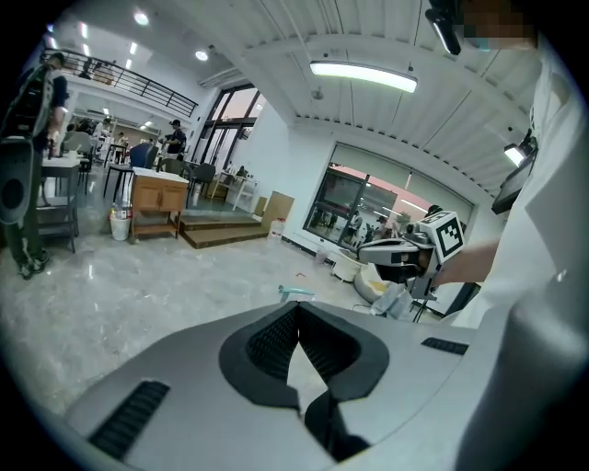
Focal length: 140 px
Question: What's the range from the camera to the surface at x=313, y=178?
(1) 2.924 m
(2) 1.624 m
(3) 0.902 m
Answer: 1

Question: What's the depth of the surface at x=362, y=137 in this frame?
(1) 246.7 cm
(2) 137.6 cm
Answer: 1

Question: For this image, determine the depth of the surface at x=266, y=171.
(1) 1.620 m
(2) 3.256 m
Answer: 2

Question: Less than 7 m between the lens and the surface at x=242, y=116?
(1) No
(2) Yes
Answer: 2

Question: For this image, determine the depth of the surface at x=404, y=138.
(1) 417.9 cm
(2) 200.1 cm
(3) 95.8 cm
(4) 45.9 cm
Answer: 2

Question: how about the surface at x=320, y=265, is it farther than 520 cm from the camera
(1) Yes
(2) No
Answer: 2

